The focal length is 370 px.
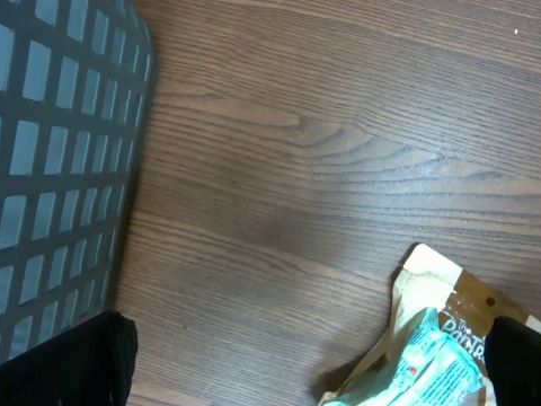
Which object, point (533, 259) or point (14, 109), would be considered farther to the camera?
point (533, 259)

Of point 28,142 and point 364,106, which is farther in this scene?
point 364,106

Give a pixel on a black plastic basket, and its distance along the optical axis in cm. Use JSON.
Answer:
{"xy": [35, 134], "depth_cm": 19.2}

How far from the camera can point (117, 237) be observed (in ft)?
1.099

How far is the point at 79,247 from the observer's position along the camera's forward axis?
26.4 centimetres

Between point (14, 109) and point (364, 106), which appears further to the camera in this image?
point (364, 106)

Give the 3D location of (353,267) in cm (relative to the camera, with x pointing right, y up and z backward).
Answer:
(7.6, -5.9, -32.8)

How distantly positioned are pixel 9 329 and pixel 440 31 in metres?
0.370

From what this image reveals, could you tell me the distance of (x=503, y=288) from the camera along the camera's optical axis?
0.310 metres

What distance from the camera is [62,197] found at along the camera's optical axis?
0.754 feet

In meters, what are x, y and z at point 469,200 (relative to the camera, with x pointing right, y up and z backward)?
(0.177, 0.003, -0.309)

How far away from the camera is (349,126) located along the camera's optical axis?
31.8cm

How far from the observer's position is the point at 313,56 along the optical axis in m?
0.319

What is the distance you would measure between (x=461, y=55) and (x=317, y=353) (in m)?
0.297

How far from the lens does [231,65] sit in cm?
32.9

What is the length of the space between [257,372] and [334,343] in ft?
0.258

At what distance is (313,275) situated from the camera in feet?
1.093

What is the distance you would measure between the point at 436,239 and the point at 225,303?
20.2 cm
